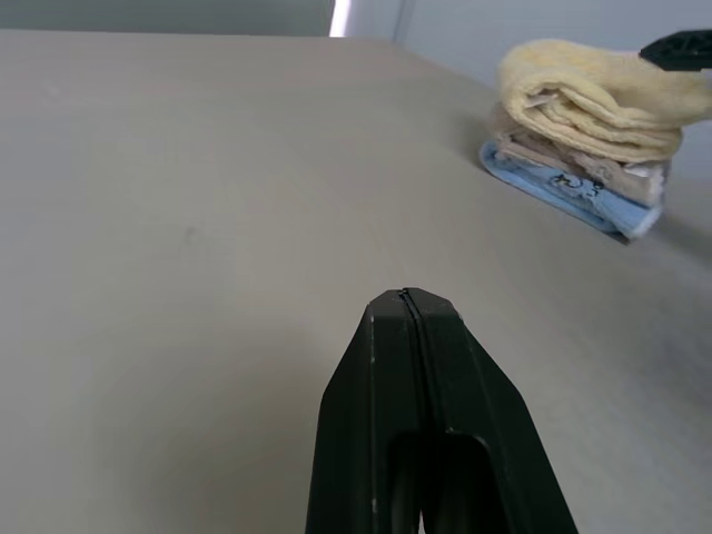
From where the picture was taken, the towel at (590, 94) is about 350 millimeters away.
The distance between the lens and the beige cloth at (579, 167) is 368 millimeters.
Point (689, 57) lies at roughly 305 millimeters from the camera.
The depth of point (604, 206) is 364 millimeters.
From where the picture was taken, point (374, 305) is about 82 millimeters away.
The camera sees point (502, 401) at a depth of 63 millimeters.
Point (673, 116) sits 336 millimeters from the camera.
